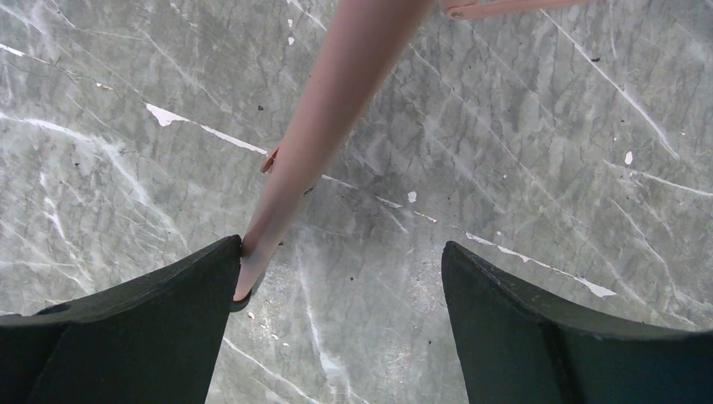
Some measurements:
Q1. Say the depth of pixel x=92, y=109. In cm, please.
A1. About 22.1 centimeters.

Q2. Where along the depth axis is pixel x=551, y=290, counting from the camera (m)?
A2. That's 0.238 meters.

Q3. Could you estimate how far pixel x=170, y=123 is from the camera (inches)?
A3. Roughly 8.8 inches from the viewpoint.

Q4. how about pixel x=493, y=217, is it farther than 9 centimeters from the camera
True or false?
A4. True

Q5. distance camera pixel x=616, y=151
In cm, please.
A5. 23.2 centimeters, roughly.

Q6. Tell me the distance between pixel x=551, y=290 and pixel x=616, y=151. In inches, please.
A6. They're about 3.9 inches apart.

